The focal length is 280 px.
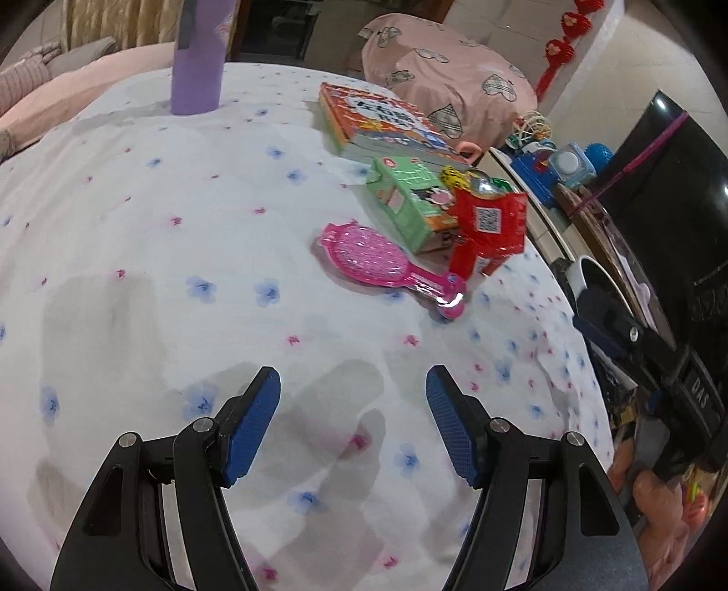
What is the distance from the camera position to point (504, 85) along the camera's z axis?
98.8cm

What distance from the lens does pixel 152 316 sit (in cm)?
12.2

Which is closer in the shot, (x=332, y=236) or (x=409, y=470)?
(x=409, y=470)

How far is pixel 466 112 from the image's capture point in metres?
1.099

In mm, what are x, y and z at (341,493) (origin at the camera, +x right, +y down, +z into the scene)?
(-4, 91, 107)

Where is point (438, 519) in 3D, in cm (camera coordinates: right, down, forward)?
(4.7, 11.7, 10.9)

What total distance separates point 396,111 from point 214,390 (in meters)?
0.389

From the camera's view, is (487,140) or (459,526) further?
(487,140)

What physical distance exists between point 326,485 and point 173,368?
9.1cm

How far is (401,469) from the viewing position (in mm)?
121

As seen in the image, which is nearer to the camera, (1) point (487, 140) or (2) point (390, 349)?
(2) point (390, 349)

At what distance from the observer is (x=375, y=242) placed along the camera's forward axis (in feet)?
0.601

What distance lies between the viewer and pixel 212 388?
0.381 feet

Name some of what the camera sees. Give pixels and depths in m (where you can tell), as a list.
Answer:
- white cloth [137, 255]: 0.135 m
- pink hairbrush [387, 262]: 0.178 m
- purple tumbler [197, 59]

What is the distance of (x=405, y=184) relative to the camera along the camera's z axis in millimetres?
204

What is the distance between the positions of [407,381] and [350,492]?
0.069m

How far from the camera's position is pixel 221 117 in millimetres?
241

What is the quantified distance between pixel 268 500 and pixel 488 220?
20.1 cm
